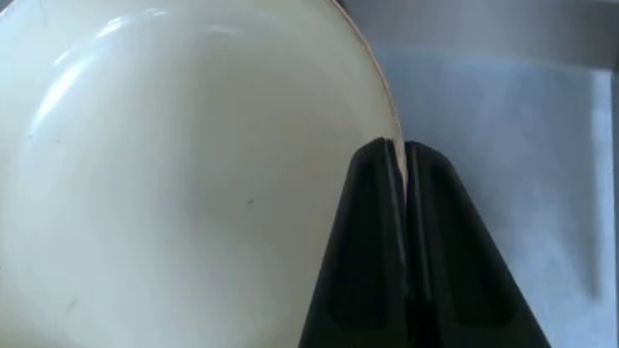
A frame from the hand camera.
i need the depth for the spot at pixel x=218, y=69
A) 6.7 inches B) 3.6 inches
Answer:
A
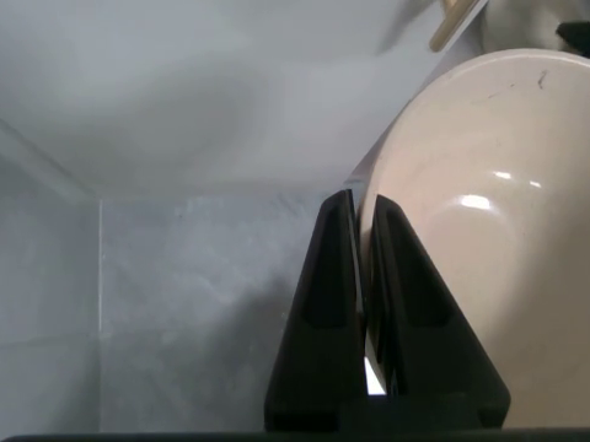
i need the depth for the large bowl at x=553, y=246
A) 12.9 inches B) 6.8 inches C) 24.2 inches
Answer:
B
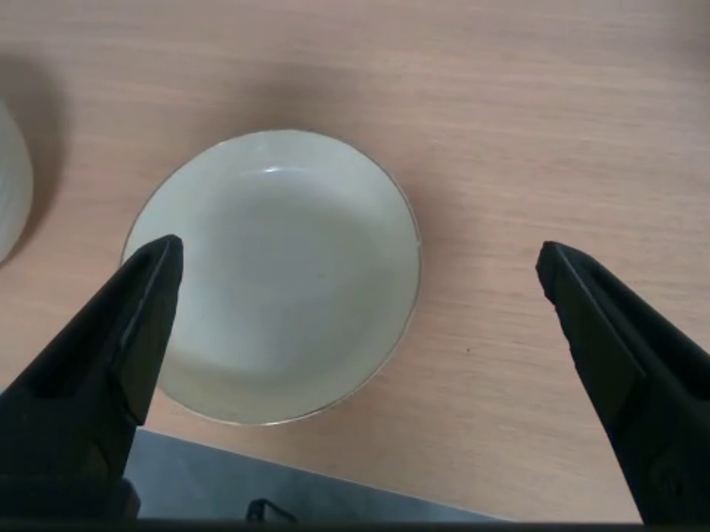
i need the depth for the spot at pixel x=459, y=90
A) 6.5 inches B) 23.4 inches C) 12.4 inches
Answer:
C
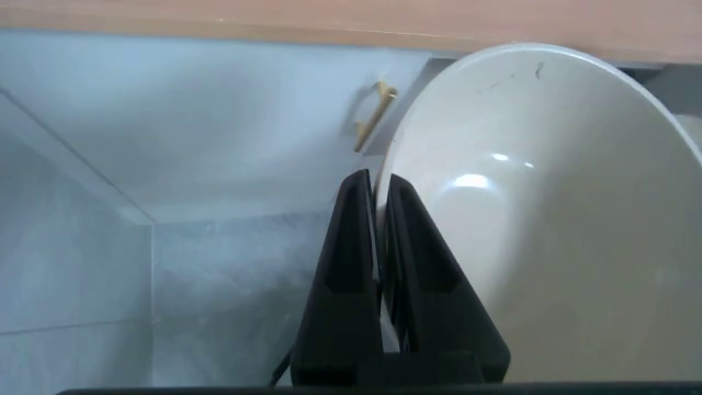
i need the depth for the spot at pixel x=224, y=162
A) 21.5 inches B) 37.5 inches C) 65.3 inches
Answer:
A
